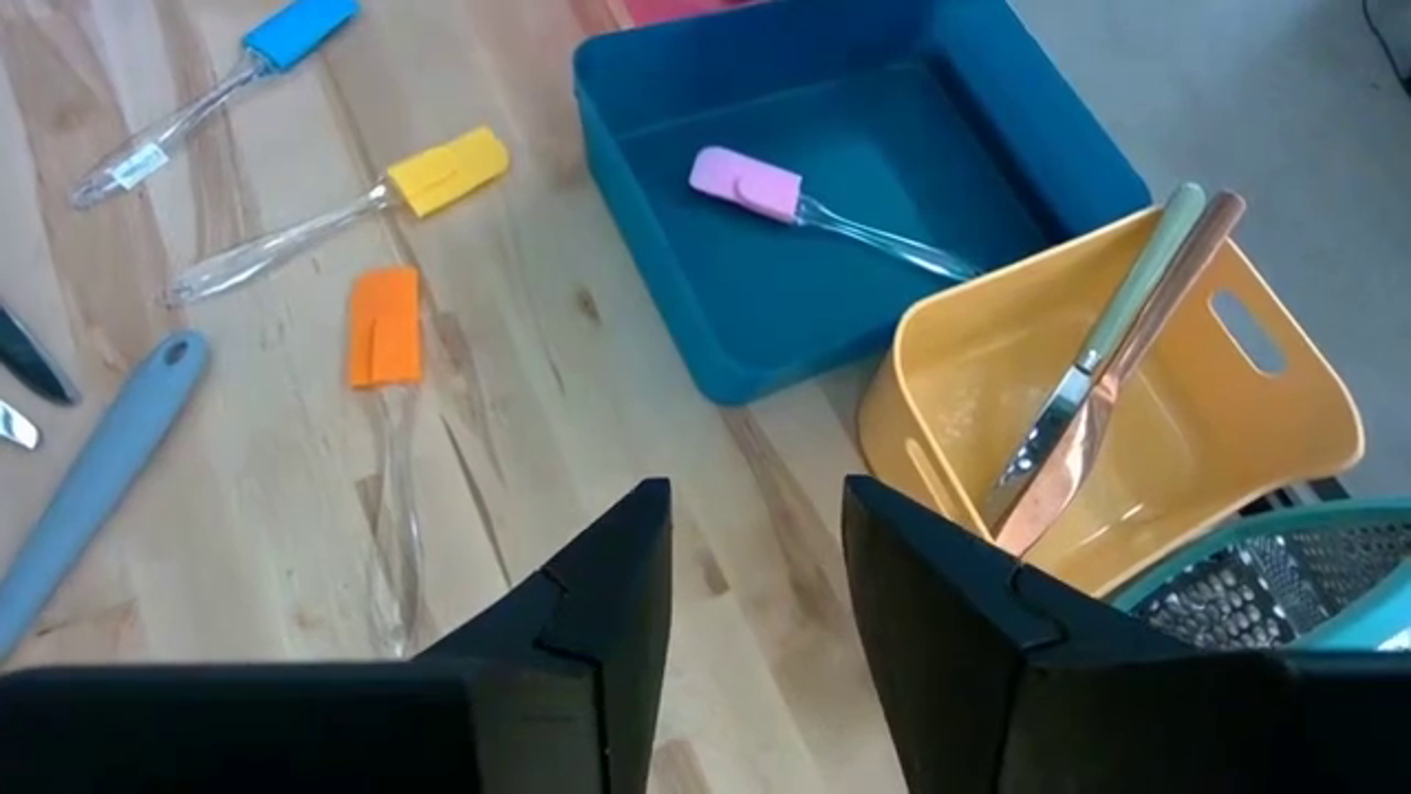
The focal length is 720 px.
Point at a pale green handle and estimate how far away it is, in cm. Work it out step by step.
Location: (1187, 199)
Edge pixels: (1087, 370), (1197, 186)
Size in the image = √((1197 − 1087)² + (370 − 186)²) = 214 px
True size ≈ 10.2 cm
Distance from the camera = focal length × true size ÷ size in the image = 720 × 10.2 ÷ 214 = 34.3 cm
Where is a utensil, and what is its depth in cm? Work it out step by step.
Location: (139, 417)
Edge pixels: (67, 475), (115, 506)
Size in the image = √((115 − 67)² + (506 − 475)²) = 57 px
True size ≈ 2.2 cm
Distance from the camera = focal length × true size ÷ size in the image = 720 × 2.2 ÷ 57 = 27.8 cm
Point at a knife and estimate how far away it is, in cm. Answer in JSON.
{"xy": [40, 376], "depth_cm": 29.9}
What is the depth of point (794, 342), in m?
0.372
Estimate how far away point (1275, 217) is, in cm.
174.8
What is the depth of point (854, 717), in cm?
31.0
